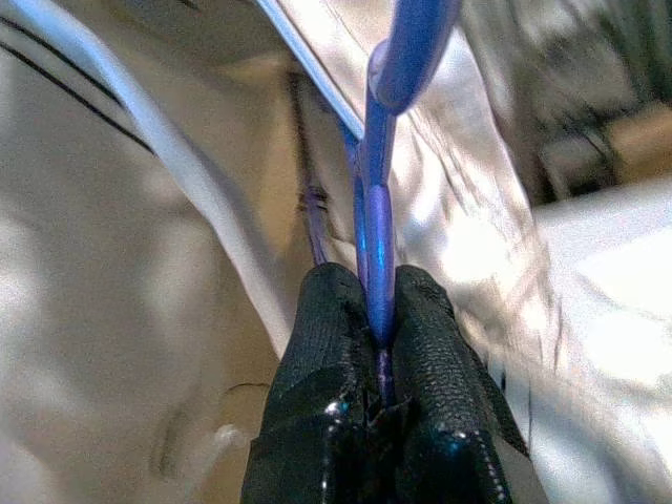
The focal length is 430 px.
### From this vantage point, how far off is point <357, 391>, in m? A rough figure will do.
~0.06 metres

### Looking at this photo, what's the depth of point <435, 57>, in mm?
~55 millimetres

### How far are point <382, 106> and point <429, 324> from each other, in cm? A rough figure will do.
~4 centimetres

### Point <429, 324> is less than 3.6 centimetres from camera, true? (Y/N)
N

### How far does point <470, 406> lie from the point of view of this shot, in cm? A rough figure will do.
~6 centimetres

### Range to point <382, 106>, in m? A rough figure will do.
~0.07 metres

